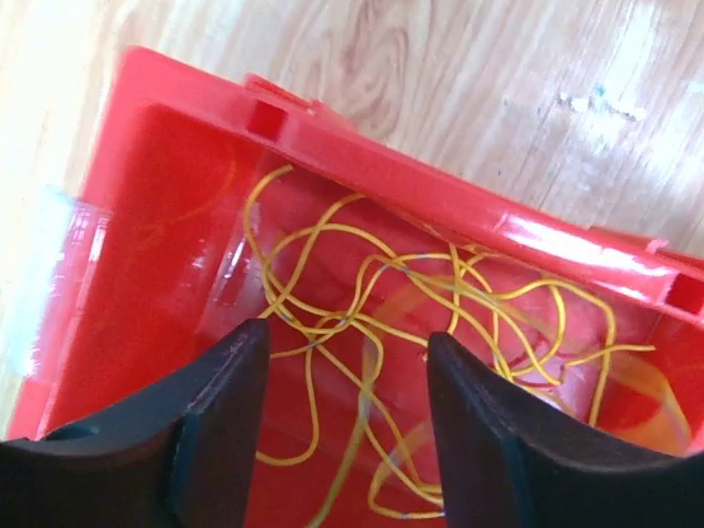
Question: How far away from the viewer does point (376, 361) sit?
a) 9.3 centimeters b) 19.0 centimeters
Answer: b

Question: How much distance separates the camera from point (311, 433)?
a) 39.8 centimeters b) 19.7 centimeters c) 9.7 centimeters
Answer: b

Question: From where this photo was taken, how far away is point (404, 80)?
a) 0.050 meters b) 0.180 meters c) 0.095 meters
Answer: b

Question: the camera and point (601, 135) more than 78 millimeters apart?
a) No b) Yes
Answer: b

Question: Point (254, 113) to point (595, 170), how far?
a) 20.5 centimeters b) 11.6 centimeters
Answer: b

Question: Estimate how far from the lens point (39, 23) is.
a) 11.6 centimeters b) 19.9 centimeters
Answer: b

